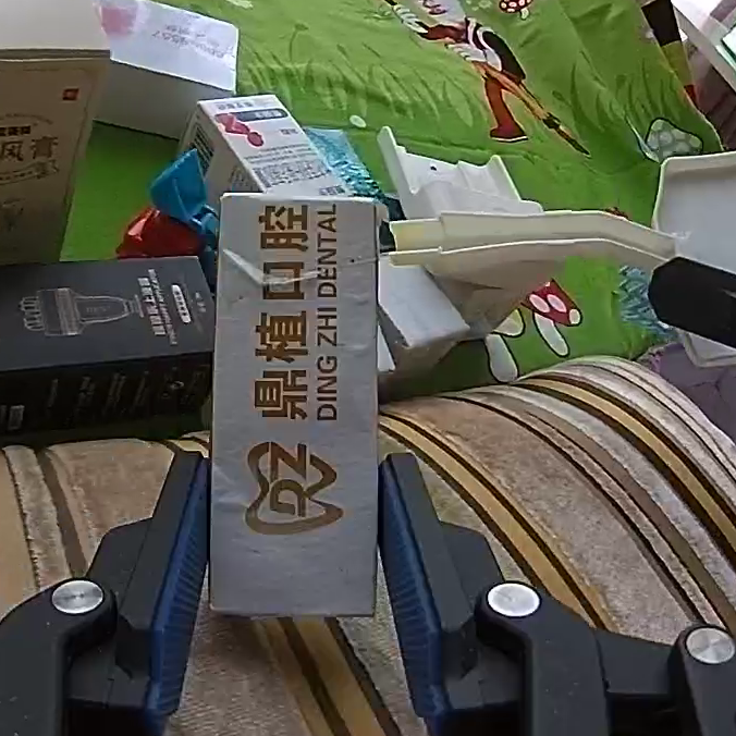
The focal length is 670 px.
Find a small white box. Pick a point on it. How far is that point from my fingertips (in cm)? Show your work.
Where the fingertips would meet: at (288, 470), depth ≈ 13.1 cm
Small white box: at (298, 334), depth ≈ 12.0 cm
Forward = object depth − fingertip depth = 12.0 − 13.1 = -1.1 cm
Right of the fingertips ≈ 0.2 cm
Down from the fingertips ≈ -2.8 cm
Total distance = √(forward² + right² + down²) = √((-1.1)² + 0.2² + (-2.8)²) = 3.0 cm
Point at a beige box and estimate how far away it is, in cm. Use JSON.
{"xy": [14, 50], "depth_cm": 15.8}
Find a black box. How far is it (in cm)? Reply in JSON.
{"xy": [111, 340], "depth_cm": 18.7}
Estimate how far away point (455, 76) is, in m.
0.468
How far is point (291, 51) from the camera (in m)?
0.396
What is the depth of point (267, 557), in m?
0.109
